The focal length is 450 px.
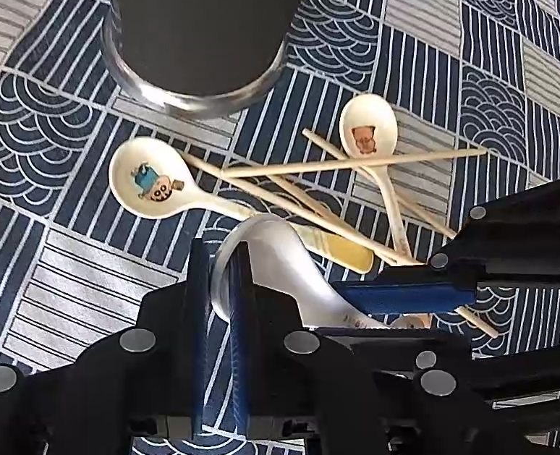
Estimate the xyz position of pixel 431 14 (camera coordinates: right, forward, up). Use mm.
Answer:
(131, 323, 168)

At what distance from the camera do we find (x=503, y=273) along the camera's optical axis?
0.155 meters

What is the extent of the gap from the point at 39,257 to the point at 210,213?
0.095 m

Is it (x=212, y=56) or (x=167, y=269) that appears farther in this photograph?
(x=167, y=269)

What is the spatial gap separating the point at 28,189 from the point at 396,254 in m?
0.206

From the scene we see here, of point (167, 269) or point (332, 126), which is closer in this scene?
point (167, 269)

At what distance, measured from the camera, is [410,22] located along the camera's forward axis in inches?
12.44

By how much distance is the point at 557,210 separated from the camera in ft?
0.502

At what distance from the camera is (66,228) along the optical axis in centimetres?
21.1

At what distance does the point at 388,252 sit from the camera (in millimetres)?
249

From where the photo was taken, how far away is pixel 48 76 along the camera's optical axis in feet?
0.739

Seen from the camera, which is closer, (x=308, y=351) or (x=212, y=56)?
(x=308, y=351)

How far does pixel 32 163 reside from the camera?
0.211 meters

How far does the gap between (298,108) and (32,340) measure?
0.666 feet

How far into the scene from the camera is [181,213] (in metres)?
0.234

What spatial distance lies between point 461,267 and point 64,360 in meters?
0.186

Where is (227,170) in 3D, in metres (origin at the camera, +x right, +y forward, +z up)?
(-0.028, 0.240, 0.031)

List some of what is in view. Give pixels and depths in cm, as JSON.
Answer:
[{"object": "table", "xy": [43, 273], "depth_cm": 20.5}]
